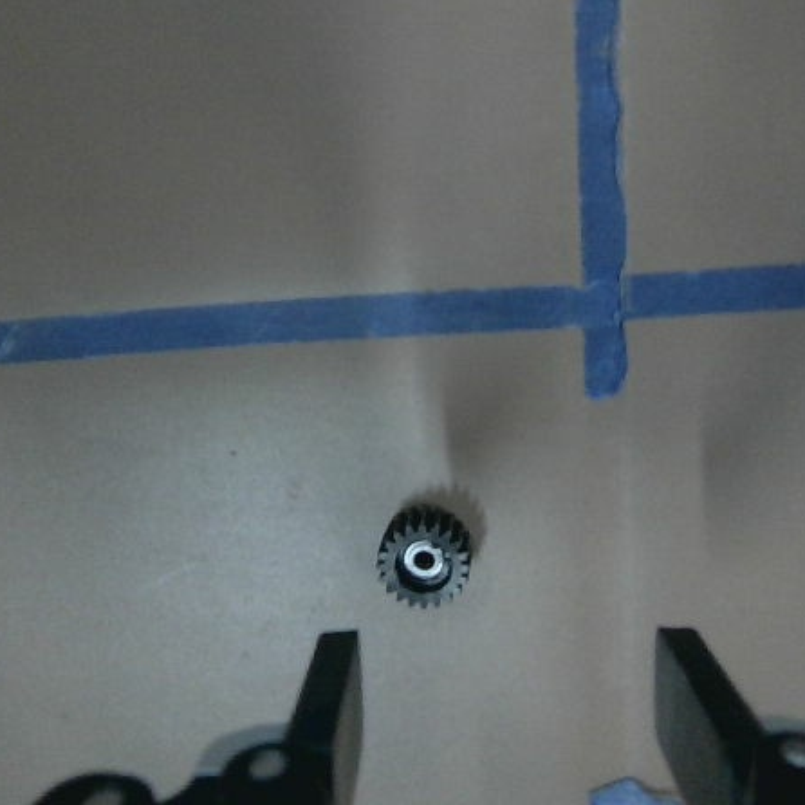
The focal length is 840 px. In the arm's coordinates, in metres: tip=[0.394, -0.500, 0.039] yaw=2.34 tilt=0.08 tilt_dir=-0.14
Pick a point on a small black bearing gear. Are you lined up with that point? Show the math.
Small black bearing gear: at (426, 544)
Going straight down, the gripper lands at: (503, 581)
Error right in the image ≈ -0.018 m
Error up in the image ≈ 0.012 m
Image right, in the arm's axes = (cos(yaw), sin(yaw)) = (cos(2.34), sin(2.34)) = (-0.696, 0.718)
Image up, in the arm's axes = (-sin(yaw), cos(yaw)) = (-0.718, -0.696)
Move = error right * image right + error up * image up = -0.018 * (-0.696, 0.718) + 0.012 * (-0.718, -0.696) = (0.004, -0.021) m
New position = tip + move = (0.394, -0.500) + (0.004, -0.021) = (0.398, -0.521) m
Length of the move = sqrt(0.004^2 + (-0.021)^2) = 0.021 m
Lined up (within 0.02 m)? 0.021 >= 0.02, so no
